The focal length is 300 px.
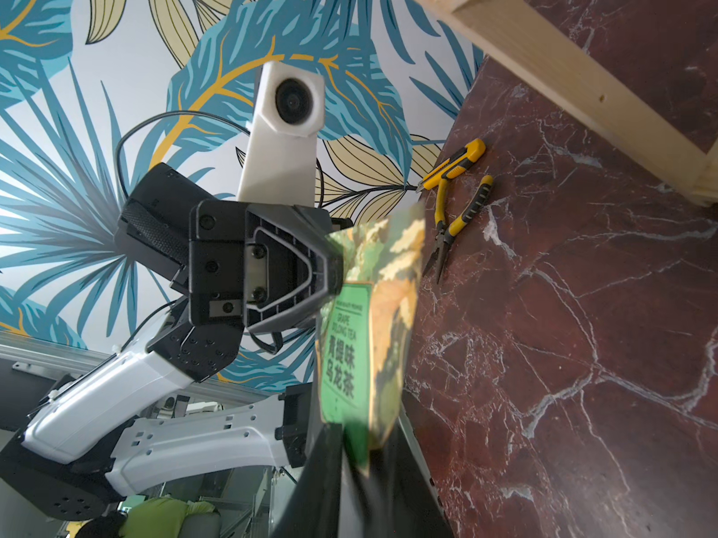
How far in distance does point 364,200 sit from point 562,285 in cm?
41.9

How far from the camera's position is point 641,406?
0.641ft

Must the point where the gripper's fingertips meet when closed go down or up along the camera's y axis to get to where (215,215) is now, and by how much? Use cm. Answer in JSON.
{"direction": "up", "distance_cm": 7.6}

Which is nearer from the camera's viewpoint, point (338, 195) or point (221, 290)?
point (221, 290)

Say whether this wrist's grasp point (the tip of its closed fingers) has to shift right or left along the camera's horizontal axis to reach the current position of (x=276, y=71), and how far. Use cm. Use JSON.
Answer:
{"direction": "left", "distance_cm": 4.4}

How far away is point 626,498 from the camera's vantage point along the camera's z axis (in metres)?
0.19

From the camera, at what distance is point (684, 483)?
170mm

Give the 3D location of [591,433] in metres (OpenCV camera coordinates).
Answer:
(0.165, 0.109, 0.217)

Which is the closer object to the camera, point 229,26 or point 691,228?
point 691,228

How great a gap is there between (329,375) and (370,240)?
0.05 m

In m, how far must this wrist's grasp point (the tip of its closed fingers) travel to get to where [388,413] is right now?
0.02

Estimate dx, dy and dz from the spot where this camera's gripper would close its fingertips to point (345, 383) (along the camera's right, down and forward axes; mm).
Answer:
(-4, -16, -1)

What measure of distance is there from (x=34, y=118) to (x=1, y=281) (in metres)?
0.29

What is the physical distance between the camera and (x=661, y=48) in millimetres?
247

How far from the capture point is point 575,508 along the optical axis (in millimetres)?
212

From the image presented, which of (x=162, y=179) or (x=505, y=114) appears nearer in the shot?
(x=162, y=179)

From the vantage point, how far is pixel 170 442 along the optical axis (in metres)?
0.35

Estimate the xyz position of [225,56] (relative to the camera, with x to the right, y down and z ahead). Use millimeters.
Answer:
(-219, -325, 488)

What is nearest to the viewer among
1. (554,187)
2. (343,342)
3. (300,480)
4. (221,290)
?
(300,480)

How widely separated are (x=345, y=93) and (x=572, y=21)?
33.8 centimetres

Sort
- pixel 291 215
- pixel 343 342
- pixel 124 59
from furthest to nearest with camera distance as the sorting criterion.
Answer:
pixel 124 59 > pixel 291 215 > pixel 343 342

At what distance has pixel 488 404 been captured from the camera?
0.30 metres

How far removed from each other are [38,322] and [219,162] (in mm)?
464

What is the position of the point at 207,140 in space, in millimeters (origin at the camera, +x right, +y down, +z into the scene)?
(-265, -211, 525)

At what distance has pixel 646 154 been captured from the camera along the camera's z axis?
0.553 feet

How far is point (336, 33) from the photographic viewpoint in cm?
50.9

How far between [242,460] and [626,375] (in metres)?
0.38
